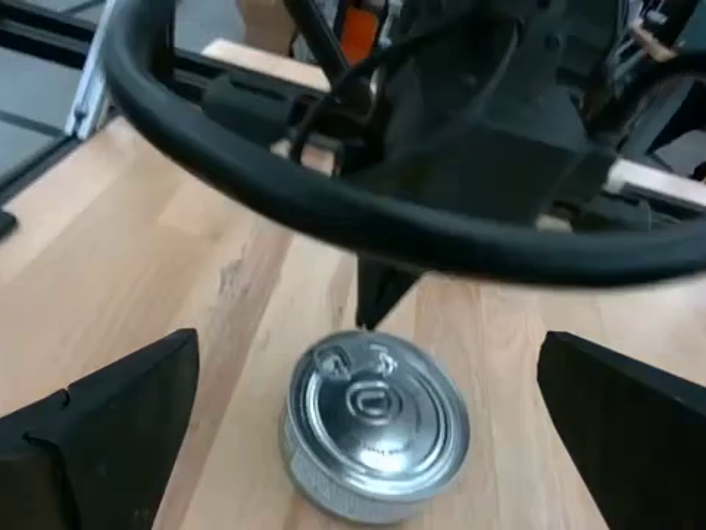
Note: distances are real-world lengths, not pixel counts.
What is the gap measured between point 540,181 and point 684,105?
2502 millimetres

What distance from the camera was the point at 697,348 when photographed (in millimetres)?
371

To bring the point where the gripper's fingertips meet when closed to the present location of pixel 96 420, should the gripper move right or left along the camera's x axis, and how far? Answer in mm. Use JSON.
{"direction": "left", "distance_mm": 39}

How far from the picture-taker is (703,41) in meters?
1.729

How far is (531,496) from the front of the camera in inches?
9.53

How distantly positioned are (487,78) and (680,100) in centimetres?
248.2

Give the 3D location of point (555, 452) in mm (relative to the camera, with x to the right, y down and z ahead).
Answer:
(110, 103, 266)

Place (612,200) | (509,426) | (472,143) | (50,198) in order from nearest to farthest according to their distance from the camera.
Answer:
(472,143) < (612,200) < (509,426) < (50,198)

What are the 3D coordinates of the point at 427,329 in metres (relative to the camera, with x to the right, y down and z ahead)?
(0.047, 0.041, 0.309)

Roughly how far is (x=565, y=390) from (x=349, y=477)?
0.396 feet

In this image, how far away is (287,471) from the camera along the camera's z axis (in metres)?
0.217

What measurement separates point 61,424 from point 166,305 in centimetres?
21.8

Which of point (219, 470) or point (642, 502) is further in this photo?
point (219, 470)

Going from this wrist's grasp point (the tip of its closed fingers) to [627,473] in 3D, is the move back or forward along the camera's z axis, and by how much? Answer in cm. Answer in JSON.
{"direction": "back", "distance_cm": 2.8}

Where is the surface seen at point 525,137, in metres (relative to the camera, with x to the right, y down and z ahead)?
(0.044, -0.032, 0.124)

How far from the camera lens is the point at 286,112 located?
0.176 metres

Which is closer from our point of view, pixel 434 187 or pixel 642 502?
pixel 642 502

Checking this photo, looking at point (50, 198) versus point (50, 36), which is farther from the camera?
point (50, 36)

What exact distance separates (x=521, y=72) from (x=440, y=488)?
0.157 meters

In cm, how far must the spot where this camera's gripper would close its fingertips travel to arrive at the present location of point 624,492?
5.4

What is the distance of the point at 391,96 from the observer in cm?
16.8

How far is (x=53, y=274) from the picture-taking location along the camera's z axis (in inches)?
10.30

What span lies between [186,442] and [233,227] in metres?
0.161

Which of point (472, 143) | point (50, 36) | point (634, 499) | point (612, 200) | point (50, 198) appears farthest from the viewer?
point (50, 36)

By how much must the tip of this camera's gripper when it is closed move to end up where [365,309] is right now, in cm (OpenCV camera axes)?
(0.3, 0.3, 11.9)

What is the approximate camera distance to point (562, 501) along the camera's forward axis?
0.804ft

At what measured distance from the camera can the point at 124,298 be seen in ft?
0.864
